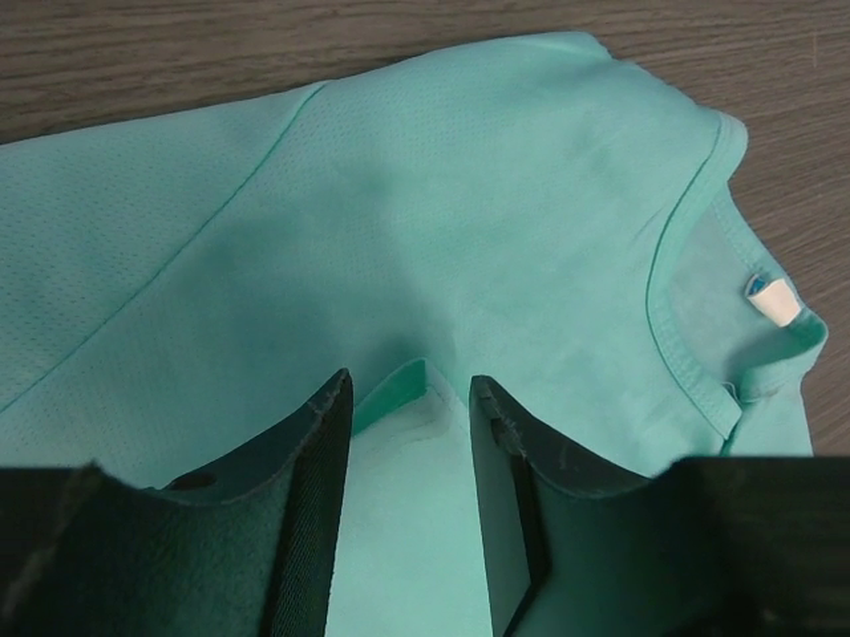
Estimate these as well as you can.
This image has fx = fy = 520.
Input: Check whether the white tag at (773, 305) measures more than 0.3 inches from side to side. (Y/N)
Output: Y.
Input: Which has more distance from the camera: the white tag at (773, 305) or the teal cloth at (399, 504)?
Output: The white tag.
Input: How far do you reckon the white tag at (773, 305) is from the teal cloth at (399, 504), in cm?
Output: 19.0 centimetres.
